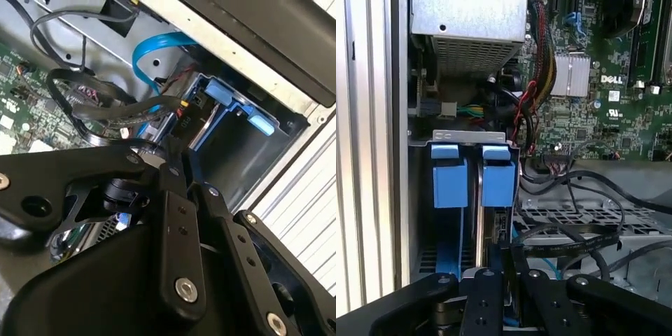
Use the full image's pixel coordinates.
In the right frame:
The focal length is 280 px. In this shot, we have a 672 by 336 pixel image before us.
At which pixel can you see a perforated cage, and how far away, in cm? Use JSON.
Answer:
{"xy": [573, 212], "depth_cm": 32.0}

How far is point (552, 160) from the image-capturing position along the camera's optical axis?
32.3cm

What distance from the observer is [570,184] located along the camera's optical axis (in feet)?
1.063

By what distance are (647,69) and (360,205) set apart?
1.145ft

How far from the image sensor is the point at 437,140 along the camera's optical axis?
163 millimetres

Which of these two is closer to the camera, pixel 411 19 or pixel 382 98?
pixel 411 19

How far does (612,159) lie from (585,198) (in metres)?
0.059

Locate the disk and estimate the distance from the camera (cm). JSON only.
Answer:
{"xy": [498, 183], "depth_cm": 17.5}

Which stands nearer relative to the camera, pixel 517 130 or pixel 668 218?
pixel 517 130

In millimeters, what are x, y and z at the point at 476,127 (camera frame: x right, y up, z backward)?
(-25, 37, -251)

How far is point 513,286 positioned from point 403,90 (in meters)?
0.110

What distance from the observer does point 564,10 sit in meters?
0.301

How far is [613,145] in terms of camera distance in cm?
34.1

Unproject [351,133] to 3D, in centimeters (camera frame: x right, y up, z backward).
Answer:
(-16.8, 3.8, -29.3)

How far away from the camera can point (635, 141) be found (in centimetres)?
34.7

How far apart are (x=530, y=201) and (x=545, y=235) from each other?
8.4cm

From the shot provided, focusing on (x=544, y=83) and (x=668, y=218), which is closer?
(x=544, y=83)

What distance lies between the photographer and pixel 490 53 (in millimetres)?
181

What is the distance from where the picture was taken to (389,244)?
31.9 cm
